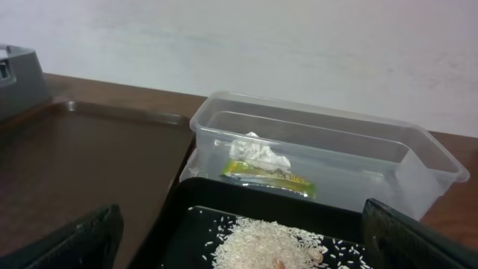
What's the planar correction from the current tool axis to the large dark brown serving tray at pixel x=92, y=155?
left: 22.9 centimeters, down: 11.8 centimeters
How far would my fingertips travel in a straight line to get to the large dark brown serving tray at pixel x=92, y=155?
36.3 centimeters
